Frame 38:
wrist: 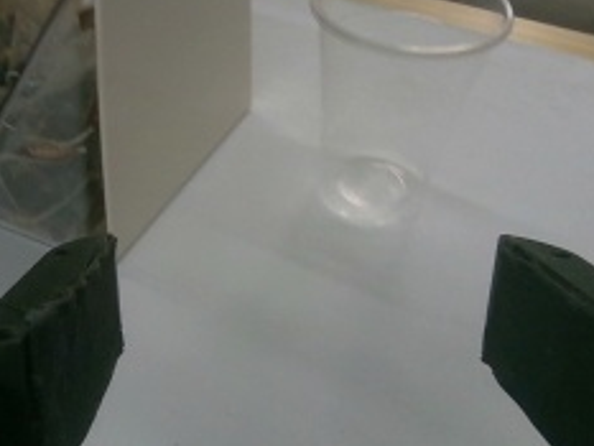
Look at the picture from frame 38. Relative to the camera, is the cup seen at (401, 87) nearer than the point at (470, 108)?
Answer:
yes
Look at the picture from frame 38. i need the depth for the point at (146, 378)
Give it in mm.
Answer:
195 millimeters
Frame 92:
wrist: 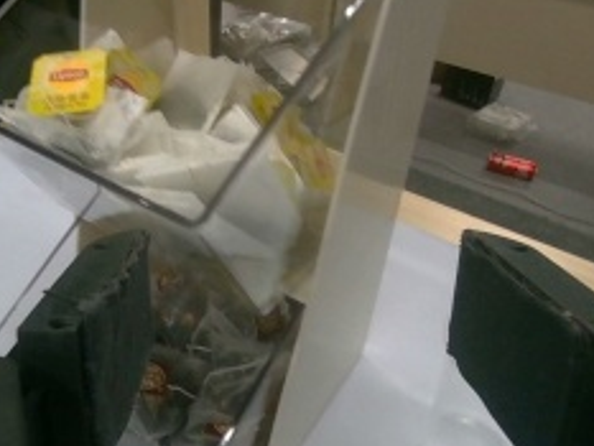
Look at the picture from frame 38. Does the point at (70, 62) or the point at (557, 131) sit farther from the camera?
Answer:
the point at (557, 131)
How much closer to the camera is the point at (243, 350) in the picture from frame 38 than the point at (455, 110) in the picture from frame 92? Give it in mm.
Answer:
1854 millimeters
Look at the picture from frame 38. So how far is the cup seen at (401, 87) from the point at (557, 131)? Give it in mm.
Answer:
155 millimeters
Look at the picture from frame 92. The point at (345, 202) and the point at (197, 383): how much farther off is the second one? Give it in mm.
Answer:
53 millimeters
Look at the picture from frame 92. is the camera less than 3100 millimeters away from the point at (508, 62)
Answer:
yes
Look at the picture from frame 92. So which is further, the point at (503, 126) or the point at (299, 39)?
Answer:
the point at (503, 126)
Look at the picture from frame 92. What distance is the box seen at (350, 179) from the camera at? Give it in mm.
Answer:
205 millimeters
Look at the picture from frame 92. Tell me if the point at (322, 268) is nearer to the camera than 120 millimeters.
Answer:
no
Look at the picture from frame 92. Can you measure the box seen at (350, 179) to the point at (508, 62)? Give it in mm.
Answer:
1461 millimeters
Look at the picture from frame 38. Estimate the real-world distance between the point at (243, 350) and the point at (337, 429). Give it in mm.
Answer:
44 millimeters
